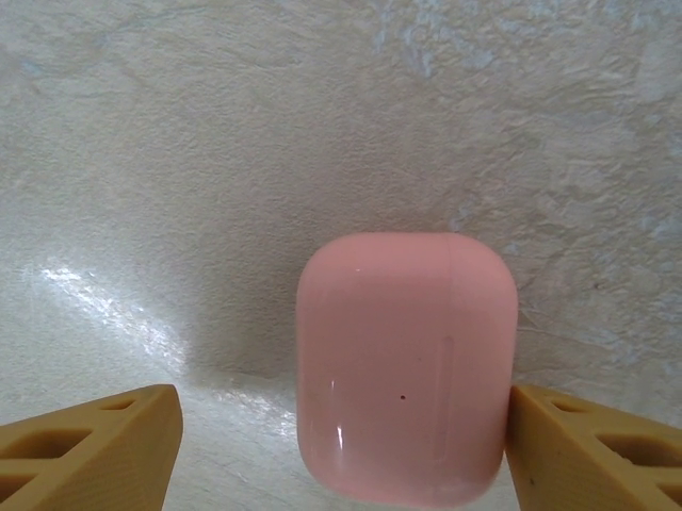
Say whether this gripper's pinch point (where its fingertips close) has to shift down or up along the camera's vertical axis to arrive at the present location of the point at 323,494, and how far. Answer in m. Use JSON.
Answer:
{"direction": "down", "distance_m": 0.031}

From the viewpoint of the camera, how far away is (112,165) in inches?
3.91

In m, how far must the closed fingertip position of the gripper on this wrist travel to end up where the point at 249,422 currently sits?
0.030

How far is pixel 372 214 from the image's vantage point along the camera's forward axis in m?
0.095

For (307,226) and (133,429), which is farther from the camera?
(307,226)

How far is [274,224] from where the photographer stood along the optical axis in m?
0.098

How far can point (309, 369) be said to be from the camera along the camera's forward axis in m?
0.083

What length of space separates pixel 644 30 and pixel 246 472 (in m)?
0.137

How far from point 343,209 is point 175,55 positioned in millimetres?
51

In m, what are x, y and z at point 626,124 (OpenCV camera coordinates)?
(0.060, -0.027, 0.087)

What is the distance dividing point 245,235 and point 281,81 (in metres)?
0.036

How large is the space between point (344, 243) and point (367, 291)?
0.039ft

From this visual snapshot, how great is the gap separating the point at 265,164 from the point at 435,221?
41mm

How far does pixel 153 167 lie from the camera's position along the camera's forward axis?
0.098 m

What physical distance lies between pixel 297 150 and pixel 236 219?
0.072 ft

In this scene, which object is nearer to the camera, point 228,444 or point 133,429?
point 133,429

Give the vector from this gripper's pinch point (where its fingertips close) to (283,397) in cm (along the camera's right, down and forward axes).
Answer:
(-1.5, 0.3, 1.3)

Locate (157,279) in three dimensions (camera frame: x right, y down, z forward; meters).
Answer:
(-0.045, 0.007, 0.104)

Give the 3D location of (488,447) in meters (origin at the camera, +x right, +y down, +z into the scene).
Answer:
(0.029, 0.038, 0.081)

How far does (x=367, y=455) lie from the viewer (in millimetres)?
82

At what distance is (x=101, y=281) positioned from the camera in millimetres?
105

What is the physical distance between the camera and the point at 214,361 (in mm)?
107

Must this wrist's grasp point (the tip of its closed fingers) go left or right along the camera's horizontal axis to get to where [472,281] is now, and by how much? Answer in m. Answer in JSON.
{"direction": "right", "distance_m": 0.024}

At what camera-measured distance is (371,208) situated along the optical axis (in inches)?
3.75

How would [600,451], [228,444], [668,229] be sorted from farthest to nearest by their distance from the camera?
[228,444]
[668,229]
[600,451]

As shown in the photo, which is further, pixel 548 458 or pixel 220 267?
pixel 220 267

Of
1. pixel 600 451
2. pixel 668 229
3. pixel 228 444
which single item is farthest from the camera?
pixel 228 444
